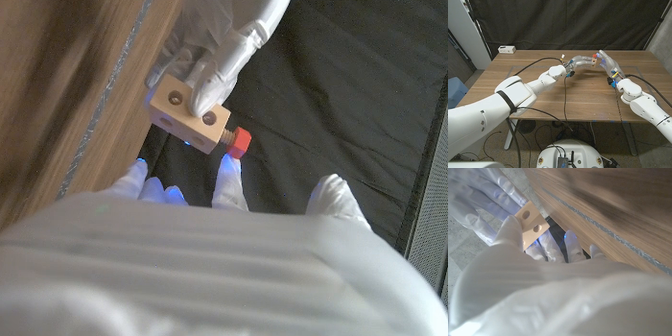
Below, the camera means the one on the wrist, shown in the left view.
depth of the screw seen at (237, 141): 18 centimeters
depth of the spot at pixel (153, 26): 38 centimeters
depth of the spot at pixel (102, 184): 41 centimeters
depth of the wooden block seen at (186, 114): 16 centimeters
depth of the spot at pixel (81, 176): 32 centimeters
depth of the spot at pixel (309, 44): 71 centimeters
